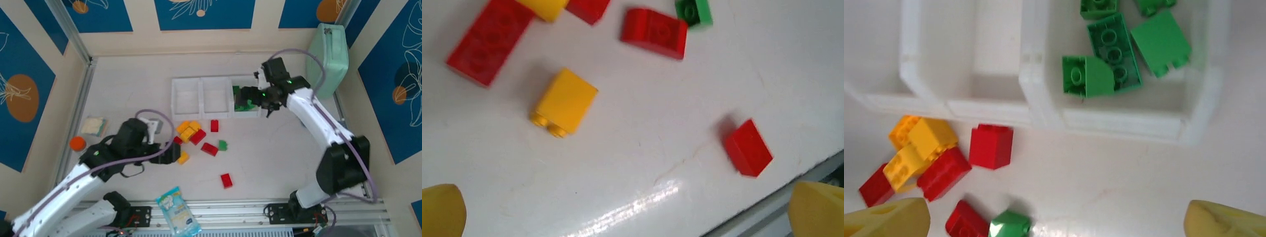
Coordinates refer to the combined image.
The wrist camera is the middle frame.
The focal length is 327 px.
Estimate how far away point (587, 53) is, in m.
0.276
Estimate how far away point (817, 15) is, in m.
0.419
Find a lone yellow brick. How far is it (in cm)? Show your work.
Pixel: (563, 103)
Edges: (547, 130), (581, 78)
Size in the image = sqrt((581 - 547)^2 + (130 - 78)^2) = 62 px
Real size: about 4.5 cm
Depth = focal length * real size / size in the image = 327 * 4.5 / 62 = 23.7 cm
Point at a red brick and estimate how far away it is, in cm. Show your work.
Pixel: (747, 148)
Edges: (736, 131), (760, 172)
Size in the image = sqrt((760 - 736)^2 + (172 - 131)^2) = 48 px
Real size: about 4.7 cm
Depth = focal length * real size / size in the image = 327 * 4.7 / 48 = 32.0 cm
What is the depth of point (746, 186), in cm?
33.2
